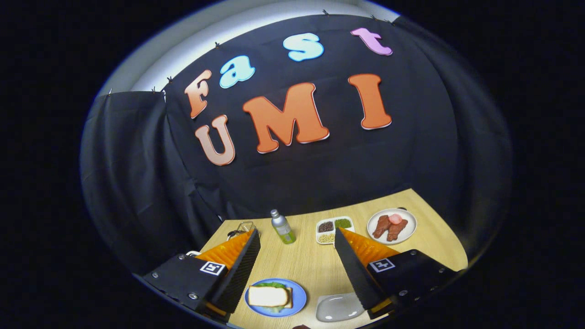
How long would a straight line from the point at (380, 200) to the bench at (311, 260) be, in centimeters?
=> around 45 cm
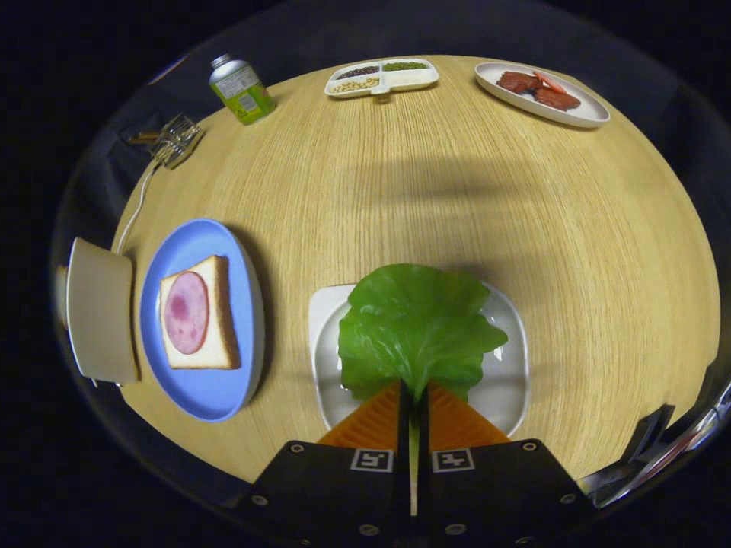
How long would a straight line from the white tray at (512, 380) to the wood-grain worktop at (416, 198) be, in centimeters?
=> around 17 cm
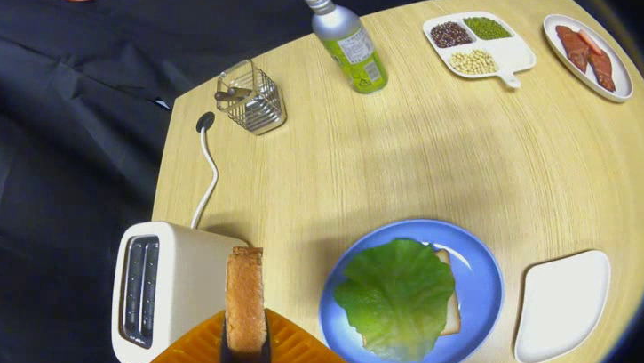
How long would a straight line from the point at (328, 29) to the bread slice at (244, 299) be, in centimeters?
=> around 33 cm
